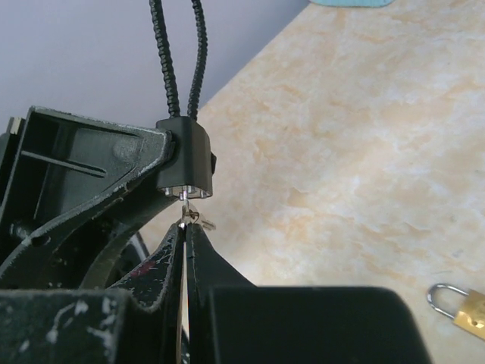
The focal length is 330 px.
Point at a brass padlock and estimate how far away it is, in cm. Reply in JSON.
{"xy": [483, 316], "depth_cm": 28.9}
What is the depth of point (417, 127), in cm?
41.9
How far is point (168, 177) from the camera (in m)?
0.135
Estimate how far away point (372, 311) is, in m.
0.033
